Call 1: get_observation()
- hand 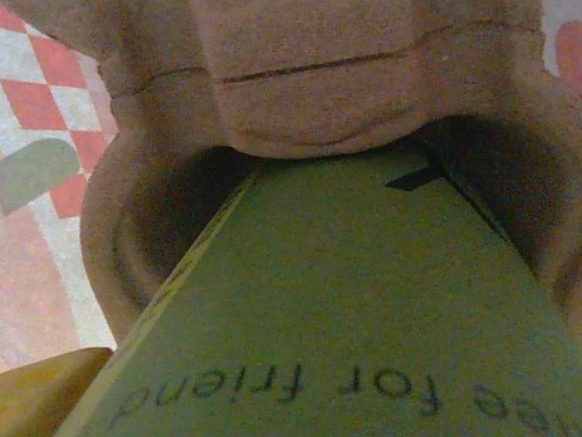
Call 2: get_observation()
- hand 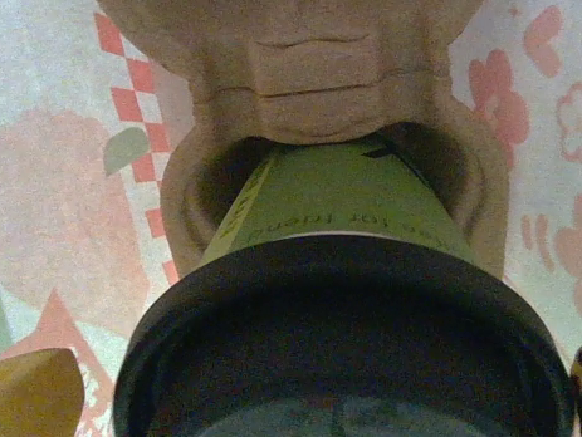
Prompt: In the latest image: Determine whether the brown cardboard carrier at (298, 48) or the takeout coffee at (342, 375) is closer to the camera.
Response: When the brown cardboard carrier at (298, 48) and the takeout coffee at (342, 375) are compared by distance to the camera, the closer is the takeout coffee.

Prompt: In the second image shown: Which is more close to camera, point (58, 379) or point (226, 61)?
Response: Depth-wise, of point (58, 379) and point (226, 61), the nearer is point (58, 379).

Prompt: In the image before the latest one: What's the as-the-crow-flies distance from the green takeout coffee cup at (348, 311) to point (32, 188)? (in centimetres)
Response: The straight-line distance between the green takeout coffee cup at (348, 311) and point (32, 188) is 11.6 centimeters.

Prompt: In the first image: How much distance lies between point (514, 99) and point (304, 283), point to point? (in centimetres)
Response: The Euclidean distance from point (514, 99) to point (304, 283) measures 5.5 centimeters.

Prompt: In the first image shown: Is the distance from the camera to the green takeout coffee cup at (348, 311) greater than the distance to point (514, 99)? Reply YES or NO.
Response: NO

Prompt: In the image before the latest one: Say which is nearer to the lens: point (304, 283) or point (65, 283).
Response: The nearer to the camera, of point (304, 283) and point (65, 283), is point (304, 283).

